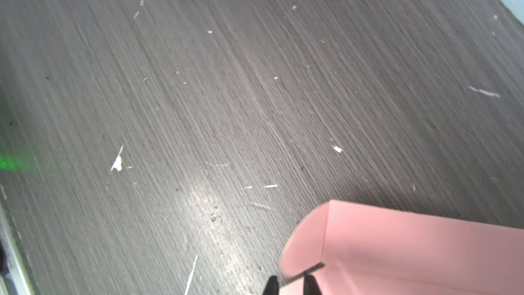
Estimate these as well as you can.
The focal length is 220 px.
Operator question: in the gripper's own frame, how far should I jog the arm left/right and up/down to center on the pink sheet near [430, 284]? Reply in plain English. To center the pink sheet near [430, 284] on the tool axis, the gripper moves 9.8 cm right and 5.2 cm down.
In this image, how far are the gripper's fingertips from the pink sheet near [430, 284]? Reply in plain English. The straight-line distance between the gripper tips and the pink sheet near [430, 284] is 11.6 cm.
